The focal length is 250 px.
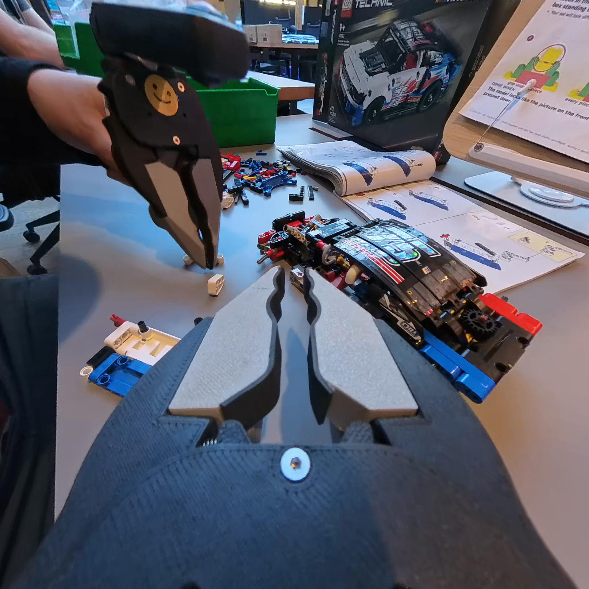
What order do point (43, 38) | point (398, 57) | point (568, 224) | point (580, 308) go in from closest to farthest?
point (580, 308)
point (568, 224)
point (398, 57)
point (43, 38)

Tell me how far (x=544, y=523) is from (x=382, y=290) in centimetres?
15.2

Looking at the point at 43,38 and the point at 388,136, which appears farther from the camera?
the point at 43,38

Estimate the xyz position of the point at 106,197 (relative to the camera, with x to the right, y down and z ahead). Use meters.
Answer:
(-0.288, -0.148, 0.378)

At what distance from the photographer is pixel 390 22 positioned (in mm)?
491

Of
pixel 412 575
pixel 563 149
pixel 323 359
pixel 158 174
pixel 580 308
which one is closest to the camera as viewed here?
pixel 412 575

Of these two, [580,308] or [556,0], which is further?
[556,0]

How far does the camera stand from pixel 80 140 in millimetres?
211

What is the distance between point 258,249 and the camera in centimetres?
29.8

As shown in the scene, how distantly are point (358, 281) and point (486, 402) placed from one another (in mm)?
133

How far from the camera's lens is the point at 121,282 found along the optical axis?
252 mm

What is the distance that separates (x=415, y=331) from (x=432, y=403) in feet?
0.318

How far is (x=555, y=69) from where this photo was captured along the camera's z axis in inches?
12.61

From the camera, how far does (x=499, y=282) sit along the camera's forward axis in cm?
26.6

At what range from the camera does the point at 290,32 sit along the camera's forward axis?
9.539 ft

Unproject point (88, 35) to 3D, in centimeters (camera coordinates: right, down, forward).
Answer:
(-41.7, -52.4, 50.1)

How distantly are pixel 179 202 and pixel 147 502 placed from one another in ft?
0.724

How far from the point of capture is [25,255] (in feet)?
4.167

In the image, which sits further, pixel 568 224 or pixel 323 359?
pixel 568 224

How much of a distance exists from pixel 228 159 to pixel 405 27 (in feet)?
1.372

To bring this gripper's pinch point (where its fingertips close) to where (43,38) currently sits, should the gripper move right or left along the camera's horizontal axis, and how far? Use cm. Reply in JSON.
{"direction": "left", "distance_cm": 73.3}

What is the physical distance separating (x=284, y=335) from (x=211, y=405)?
15.1 cm

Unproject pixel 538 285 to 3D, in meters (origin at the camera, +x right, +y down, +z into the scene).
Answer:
(0.266, -0.010, 0.269)

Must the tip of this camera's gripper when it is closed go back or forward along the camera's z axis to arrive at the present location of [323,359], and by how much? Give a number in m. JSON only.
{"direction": "back", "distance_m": 0.075}

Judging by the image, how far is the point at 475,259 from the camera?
0.966 feet

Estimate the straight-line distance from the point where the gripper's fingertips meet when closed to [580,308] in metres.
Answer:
0.303

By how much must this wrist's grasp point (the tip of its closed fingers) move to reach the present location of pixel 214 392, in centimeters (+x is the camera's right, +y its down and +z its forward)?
(-2.2, 4.1, -8.5)
